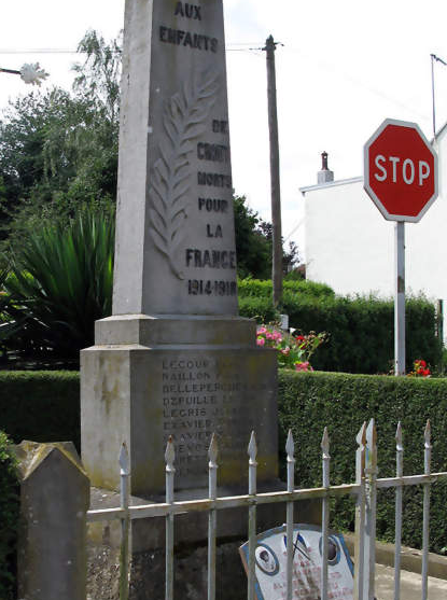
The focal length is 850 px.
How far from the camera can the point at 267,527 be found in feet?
14.8

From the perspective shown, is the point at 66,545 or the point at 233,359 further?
the point at 233,359

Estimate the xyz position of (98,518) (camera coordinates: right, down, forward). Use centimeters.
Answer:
(-40, 69, 265)

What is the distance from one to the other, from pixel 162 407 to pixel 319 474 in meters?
2.63

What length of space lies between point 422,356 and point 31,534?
1528cm

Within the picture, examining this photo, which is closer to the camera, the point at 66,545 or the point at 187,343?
the point at 66,545

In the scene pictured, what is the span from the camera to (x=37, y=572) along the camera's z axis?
2.43 meters

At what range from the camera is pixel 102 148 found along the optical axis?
2822cm

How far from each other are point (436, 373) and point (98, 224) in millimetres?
9631

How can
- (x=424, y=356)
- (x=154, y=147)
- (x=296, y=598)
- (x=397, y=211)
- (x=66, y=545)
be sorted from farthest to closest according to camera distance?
(x=424, y=356) > (x=397, y=211) > (x=154, y=147) > (x=296, y=598) > (x=66, y=545)

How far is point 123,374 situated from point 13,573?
6.85 feet

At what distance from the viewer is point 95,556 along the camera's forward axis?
413 centimetres

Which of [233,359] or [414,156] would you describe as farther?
[414,156]

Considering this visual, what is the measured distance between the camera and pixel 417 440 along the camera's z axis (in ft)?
19.9

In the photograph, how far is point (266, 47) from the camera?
1824 cm

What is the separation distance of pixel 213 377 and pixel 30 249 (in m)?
4.51

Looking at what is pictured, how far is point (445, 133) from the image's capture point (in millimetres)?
24759

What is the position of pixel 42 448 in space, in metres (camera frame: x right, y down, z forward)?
(-0.54, 0.44, 2.50)

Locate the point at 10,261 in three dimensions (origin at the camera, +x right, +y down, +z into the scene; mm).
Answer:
(-3445, -626, 13591)

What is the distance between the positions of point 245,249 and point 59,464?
89.2 ft

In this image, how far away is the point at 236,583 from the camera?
4.30 m

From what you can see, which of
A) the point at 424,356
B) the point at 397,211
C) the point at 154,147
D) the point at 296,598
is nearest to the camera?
the point at 296,598

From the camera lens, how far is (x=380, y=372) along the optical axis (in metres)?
15.8
